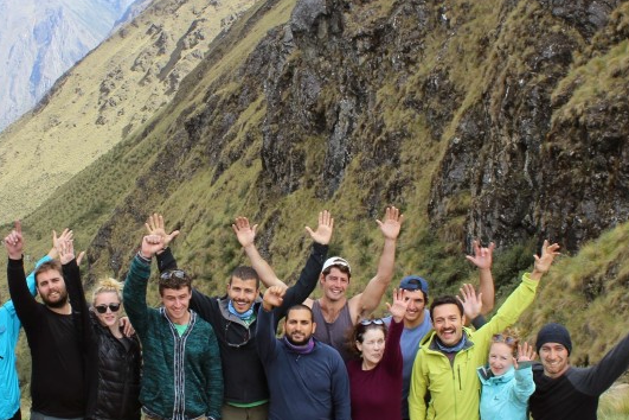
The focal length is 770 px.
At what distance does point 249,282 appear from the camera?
23.8ft

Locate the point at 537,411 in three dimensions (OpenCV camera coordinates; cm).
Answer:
(184, 168, 666)

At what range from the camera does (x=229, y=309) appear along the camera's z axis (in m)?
7.37

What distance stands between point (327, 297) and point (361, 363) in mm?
773

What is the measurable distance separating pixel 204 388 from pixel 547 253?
3489mm

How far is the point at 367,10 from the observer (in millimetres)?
36120

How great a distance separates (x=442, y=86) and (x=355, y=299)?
23792 millimetres

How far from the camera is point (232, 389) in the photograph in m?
7.46

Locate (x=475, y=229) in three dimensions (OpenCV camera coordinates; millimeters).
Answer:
(4850, 604, 24108)

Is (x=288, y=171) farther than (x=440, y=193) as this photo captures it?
Yes

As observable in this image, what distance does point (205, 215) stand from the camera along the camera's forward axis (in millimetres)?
49388

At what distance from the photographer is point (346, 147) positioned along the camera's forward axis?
35.3 metres

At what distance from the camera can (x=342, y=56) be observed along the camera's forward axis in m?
37.2

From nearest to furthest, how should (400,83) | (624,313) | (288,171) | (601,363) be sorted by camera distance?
(601,363) < (624,313) < (400,83) < (288,171)

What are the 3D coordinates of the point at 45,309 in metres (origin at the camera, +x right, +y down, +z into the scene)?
(-2.58, 0.95, 7.13)

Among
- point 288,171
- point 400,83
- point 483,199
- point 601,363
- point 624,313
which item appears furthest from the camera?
point 288,171

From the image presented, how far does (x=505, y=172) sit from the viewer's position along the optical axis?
23.2 meters

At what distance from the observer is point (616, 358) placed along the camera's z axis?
6.23 metres

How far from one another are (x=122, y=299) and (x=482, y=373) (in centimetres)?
337

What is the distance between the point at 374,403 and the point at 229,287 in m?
1.77

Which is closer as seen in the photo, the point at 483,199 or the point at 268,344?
the point at 268,344

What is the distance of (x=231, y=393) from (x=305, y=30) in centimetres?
3479
